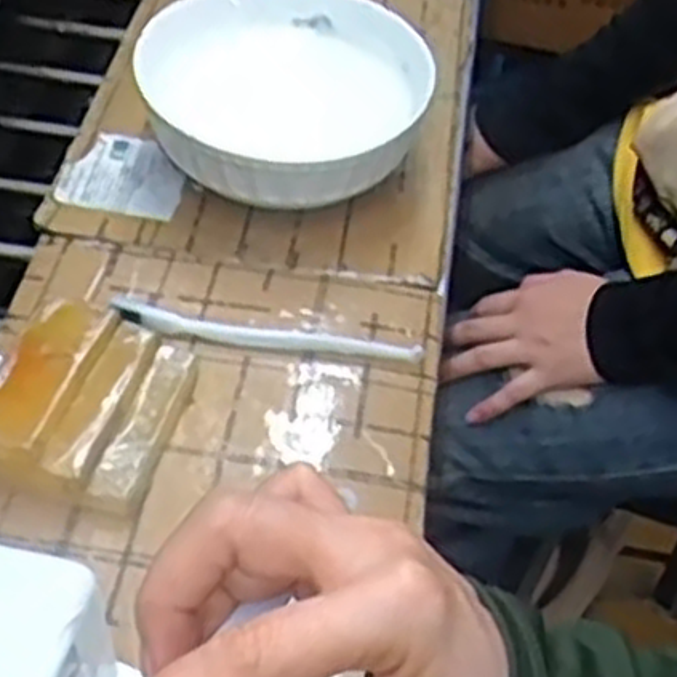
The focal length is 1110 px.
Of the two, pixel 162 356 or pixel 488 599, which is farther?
pixel 162 356

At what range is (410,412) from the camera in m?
0.58

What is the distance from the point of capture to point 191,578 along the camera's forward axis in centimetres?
26.6

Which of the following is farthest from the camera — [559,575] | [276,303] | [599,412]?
[559,575]

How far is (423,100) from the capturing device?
66.9 centimetres

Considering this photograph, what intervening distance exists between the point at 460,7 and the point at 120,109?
11.58 inches

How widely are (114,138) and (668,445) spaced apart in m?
0.42

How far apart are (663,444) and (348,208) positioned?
0.864 ft

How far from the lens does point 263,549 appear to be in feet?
0.87

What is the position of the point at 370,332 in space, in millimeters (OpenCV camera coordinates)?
(18, -3, 620)

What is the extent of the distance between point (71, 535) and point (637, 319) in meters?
0.37

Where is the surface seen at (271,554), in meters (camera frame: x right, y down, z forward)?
(-0.016, 0.052, 0.267)

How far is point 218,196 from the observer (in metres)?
0.67

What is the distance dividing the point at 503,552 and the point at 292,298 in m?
0.33

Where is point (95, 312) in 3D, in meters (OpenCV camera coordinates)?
(-0.122, -0.013, 0.563)

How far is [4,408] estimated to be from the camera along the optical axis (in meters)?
0.51

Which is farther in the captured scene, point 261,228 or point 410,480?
point 261,228

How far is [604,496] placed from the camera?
78.4 cm

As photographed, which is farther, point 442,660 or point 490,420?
point 490,420

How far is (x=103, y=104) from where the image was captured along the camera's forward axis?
0.77 meters

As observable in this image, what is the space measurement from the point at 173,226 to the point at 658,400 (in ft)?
1.10

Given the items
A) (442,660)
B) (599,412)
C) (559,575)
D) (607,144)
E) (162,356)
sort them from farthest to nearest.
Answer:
(559,575) → (607,144) → (599,412) → (162,356) → (442,660)

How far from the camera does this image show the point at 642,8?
0.86 metres
